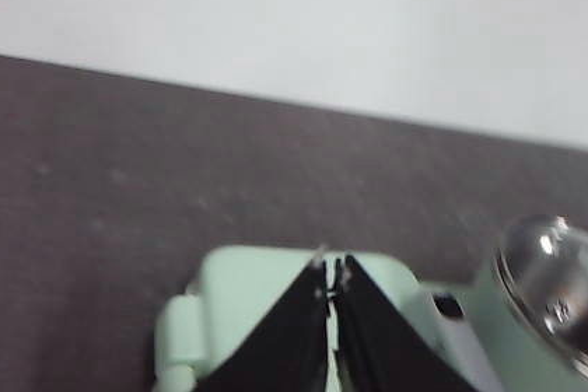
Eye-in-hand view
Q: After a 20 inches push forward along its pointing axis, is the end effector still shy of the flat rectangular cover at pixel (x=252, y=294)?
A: nope
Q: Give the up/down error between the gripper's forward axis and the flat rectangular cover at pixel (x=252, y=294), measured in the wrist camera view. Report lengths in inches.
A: The vertical component of the flat rectangular cover at pixel (x=252, y=294)'s offset from the gripper axis, in the wrist image, is 6.9 inches down.
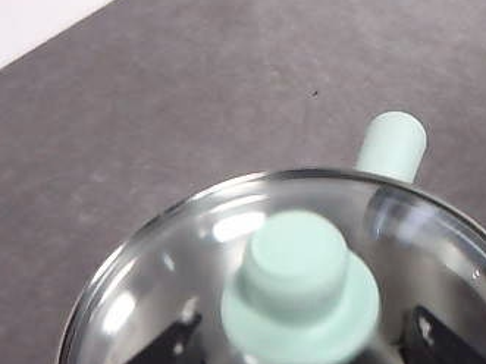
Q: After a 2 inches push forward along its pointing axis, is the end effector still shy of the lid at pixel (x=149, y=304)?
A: yep
